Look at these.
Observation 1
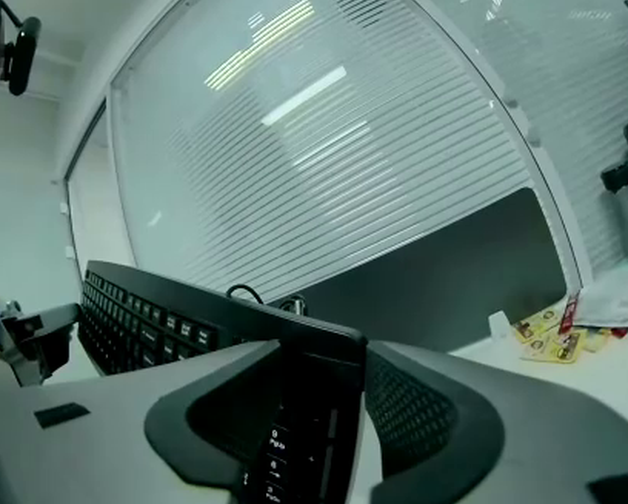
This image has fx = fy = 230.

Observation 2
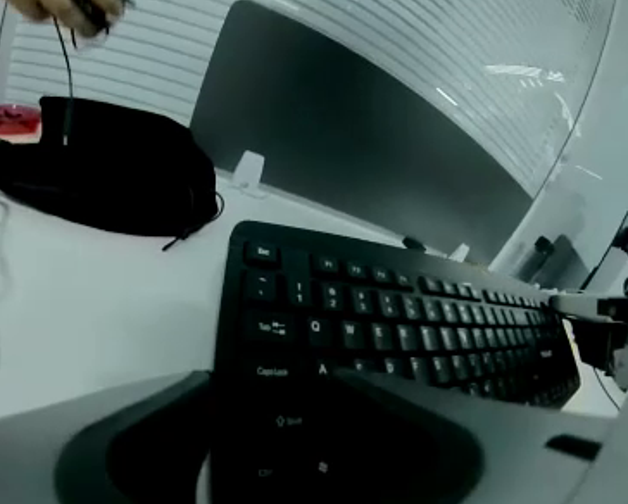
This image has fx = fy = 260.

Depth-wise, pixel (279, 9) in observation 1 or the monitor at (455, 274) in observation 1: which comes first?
The monitor at (455, 274) in observation 1

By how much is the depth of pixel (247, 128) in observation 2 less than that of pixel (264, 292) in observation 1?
24.3 cm

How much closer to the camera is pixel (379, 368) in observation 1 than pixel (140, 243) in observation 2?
9.7 cm

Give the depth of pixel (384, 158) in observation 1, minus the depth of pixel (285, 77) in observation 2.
11.7 cm

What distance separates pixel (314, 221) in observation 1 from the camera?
Approx. 50.6 cm

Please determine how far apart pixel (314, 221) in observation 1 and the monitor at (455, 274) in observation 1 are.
Approx. 30.5 cm

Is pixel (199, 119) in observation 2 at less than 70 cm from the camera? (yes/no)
Yes

